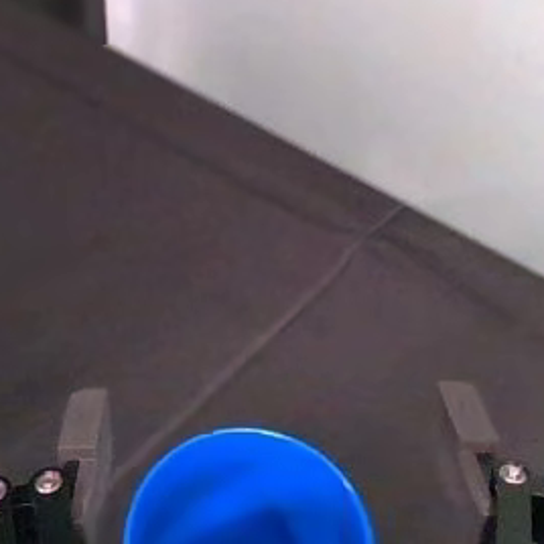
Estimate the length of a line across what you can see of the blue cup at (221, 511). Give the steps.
True size ≈ 6.2 cm
Edges: (127, 521), (357, 497)
Size in pixels = √((357 - 127)² + (521 - 497)²) = 231 px
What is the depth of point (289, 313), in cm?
38.3
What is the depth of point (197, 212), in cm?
43.9
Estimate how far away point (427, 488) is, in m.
0.314
